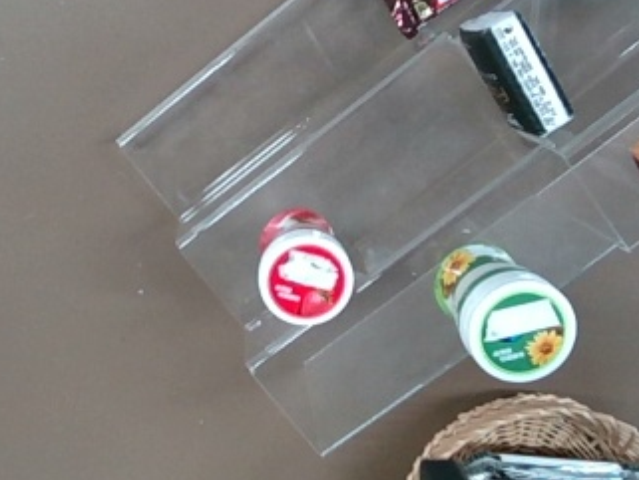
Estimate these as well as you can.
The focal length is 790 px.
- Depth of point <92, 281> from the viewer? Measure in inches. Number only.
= 24.0
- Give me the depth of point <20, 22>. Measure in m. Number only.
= 0.555
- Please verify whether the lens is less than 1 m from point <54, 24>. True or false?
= True
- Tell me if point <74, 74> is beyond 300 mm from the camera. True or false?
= True
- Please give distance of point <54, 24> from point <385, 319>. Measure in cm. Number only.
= 32.2
